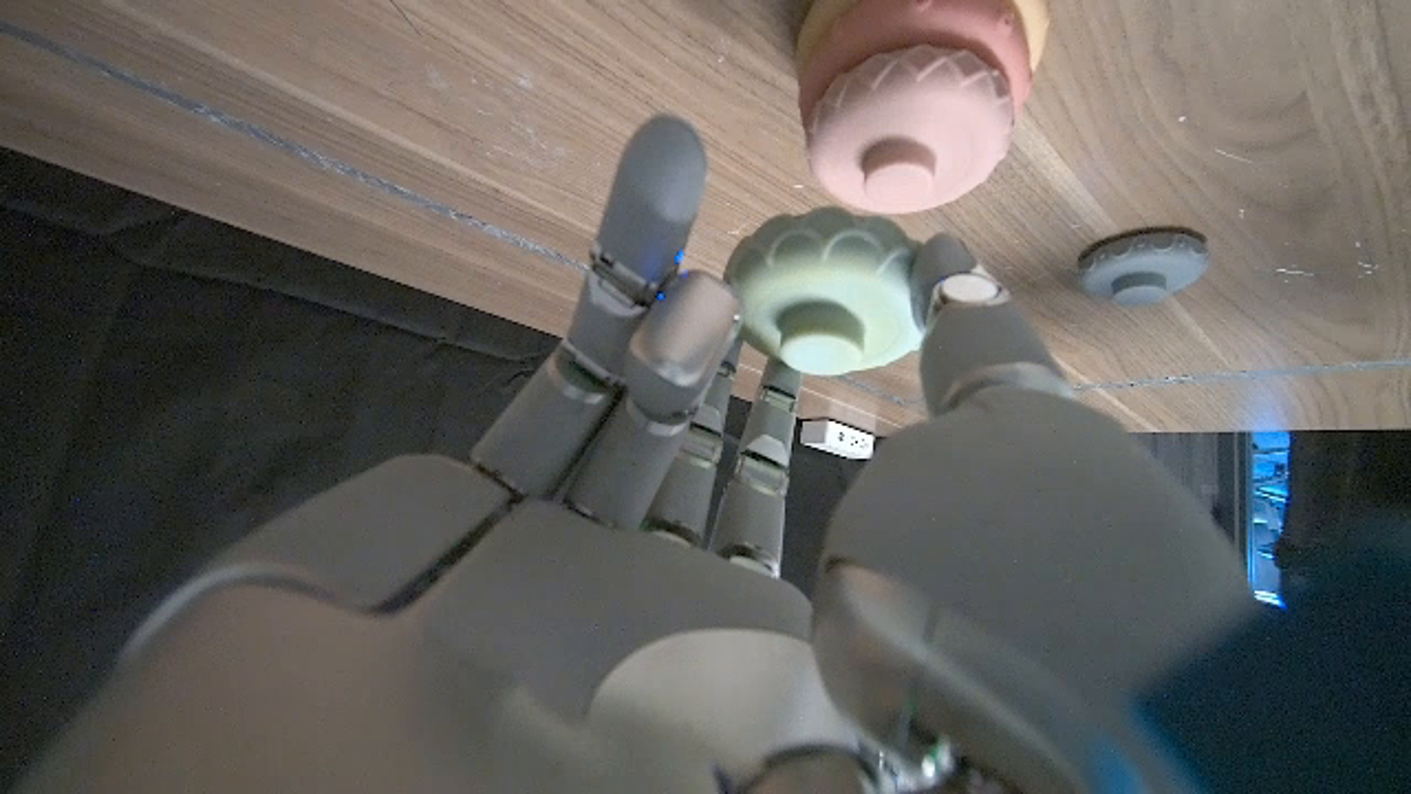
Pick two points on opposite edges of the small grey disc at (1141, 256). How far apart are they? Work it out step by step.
True span ≈ 4.6 cm
Opposite edges: (1137, 231), (1149, 303)
Span in pixels = sqrt((1149 - 1137)^2 + (303 - 231)^2) = 73 px
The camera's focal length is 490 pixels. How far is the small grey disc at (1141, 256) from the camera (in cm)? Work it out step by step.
Distance from the camera = focal length * true span / span in pixels = 490 * 4.6 / 73 = 30.9 cm
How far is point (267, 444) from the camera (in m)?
0.529
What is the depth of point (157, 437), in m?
0.484
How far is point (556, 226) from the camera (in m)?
0.403
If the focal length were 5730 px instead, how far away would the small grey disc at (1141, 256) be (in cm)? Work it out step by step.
Distance from the camera = focal length * true span / span in pixels = 5730 * 4.6 / 73 = 361.1 cm
